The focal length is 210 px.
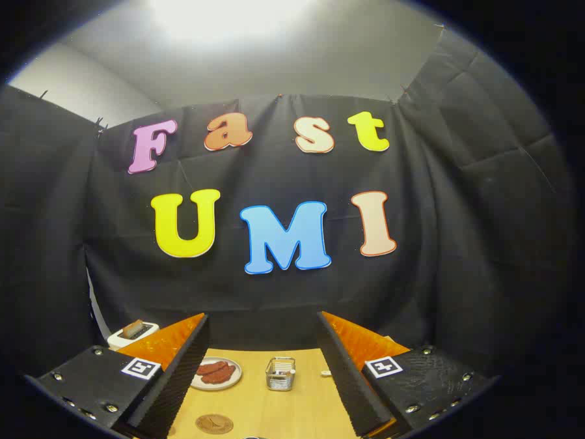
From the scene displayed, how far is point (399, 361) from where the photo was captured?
6.4cm

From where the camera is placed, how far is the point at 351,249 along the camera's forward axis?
2.553ft

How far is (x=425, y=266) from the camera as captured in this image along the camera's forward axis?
78.2 centimetres

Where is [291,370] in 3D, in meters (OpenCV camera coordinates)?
(0.016, 0.445, 0.419)

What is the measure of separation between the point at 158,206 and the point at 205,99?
1.42 meters

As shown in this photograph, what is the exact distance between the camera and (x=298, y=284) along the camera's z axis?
0.74 meters

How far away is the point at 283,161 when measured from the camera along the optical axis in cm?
80.4

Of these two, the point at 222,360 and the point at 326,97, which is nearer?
the point at 222,360

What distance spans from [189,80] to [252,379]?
2122 mm

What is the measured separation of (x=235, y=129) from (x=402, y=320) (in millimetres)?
1195

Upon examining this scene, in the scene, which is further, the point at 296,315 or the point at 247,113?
the point at 247,113

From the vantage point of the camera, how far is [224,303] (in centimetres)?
70.5

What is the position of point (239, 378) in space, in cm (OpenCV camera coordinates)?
(-12.2, 49.1, 40.5)

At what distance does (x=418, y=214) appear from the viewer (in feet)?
2.70

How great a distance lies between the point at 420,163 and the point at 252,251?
875 mm

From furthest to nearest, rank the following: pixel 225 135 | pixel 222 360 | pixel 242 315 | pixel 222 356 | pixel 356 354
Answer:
pixel 225 135 → pixel 242 315 → pixel 222 356 → pixel 222 360 → pixel 356 354

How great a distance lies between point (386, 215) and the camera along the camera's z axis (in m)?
0.81

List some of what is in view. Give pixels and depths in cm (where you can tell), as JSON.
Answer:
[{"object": "coaster", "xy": [214, 423]}, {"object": "plate", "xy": [217, 387], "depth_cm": 34.9}, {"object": "white toaster", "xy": [132, 333], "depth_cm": 40.8}, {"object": "small wire basket", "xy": [280, 373]}, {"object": "table", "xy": [294, 413]}]
